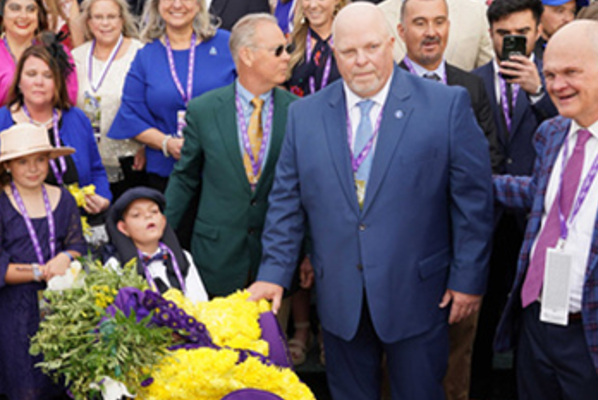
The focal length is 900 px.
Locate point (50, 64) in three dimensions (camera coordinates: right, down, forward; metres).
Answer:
(-1.33, -0.73, 4.79)

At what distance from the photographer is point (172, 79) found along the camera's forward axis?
5383 millimetres

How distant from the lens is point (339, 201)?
4.18 metres

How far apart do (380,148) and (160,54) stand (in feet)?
6.30

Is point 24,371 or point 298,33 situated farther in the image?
point 298,33

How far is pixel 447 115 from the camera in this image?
410 centimetres

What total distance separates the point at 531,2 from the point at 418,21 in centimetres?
64

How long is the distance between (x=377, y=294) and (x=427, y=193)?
511mm

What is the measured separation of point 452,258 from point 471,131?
0.59m

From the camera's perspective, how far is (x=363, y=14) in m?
4.05

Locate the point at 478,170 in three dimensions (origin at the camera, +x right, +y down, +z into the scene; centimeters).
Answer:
(79, -13, 410)

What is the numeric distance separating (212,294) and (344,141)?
4.24 ft

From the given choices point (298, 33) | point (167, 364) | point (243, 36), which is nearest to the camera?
point (167, 364)

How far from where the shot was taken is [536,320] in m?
3.83

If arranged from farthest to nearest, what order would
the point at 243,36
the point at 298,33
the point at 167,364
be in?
the point at 298,33 > the point at 243,36 > the point at 167,364

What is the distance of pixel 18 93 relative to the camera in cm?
483

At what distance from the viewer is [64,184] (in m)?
4.84

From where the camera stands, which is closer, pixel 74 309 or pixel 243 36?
pixel 74 309

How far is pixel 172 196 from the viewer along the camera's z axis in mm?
5007

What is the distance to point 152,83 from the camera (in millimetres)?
5395

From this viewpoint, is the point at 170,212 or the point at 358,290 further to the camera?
the point at 170,212

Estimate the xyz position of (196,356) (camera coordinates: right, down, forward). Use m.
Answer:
(-0.43, 0.66, 3.74)

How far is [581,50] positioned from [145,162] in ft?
9.54
